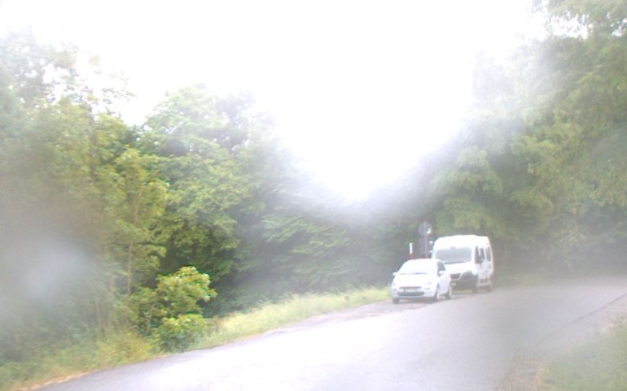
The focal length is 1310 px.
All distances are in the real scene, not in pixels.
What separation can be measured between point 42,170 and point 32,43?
727 cm

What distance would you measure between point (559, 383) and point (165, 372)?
564 centimetres

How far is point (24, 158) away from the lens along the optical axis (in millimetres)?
27609

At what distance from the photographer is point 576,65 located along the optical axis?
72.7 feet

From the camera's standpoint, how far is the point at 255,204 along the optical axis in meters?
79.5

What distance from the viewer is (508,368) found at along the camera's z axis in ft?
66.8

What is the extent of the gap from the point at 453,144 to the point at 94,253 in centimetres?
4919

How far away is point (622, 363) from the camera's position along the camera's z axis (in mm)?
16994

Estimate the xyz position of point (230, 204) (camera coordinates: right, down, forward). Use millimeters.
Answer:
(-4961, 501, 78439)

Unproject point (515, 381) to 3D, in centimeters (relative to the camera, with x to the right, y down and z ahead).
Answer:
(283, 249, 1842)

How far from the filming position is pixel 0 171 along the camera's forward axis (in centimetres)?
2798

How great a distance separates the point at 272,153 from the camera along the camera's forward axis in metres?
79.7

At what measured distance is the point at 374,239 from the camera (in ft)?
252

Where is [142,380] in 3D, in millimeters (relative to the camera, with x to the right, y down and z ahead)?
(-2322, 2395, 17729)

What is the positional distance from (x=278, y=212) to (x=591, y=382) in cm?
6208

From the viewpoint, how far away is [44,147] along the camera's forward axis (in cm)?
2708
